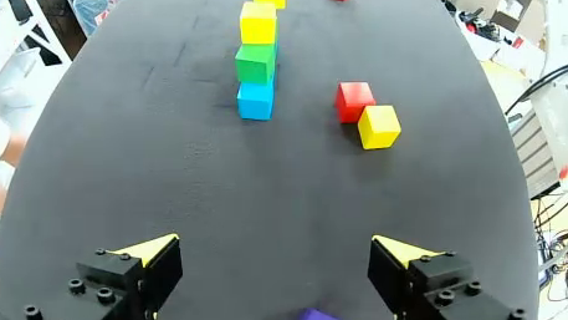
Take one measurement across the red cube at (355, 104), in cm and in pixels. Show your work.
Physical span ≈ 4.0 cm
Edges: (355, 82), (355, 122)
Span in the image = 122 - 82 = 40 px
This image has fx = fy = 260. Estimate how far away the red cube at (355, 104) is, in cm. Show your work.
Depth = focal length · physical span / span in the image = 260 · 4.0 / 40 = 26.0 cm
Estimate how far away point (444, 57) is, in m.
0.323
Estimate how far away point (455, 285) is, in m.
0.057
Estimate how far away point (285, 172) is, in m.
0.234
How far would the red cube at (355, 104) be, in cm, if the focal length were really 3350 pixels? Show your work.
Depth = focal length · physical span / span in the image = 3350 · 4.0 / 40 = 335.0 cm
